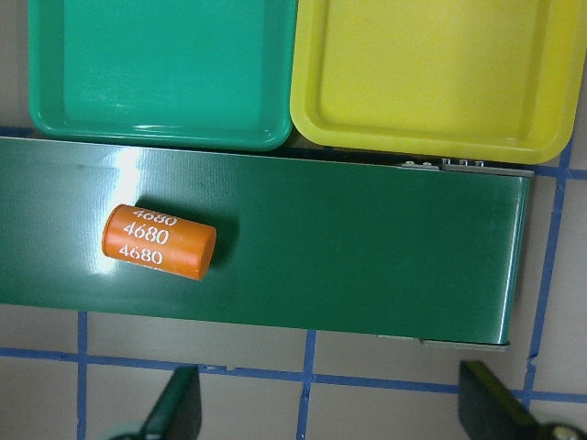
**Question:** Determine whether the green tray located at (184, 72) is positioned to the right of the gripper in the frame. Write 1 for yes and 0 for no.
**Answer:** 0

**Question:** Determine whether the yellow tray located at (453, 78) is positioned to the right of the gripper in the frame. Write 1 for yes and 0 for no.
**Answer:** 1

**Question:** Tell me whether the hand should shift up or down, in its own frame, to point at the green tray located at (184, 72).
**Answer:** Up

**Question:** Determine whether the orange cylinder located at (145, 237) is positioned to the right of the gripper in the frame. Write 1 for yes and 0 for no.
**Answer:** 0

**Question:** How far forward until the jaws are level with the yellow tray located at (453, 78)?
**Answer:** Approx. 27.7 cm

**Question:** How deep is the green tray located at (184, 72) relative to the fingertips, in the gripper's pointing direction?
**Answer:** Approx. 28.2 cm

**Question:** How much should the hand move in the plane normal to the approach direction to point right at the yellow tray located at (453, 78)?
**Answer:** Right: 14.2 cm; up: 16.7 cm

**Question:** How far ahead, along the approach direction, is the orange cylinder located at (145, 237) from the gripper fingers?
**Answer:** Approx. 19.2 cm

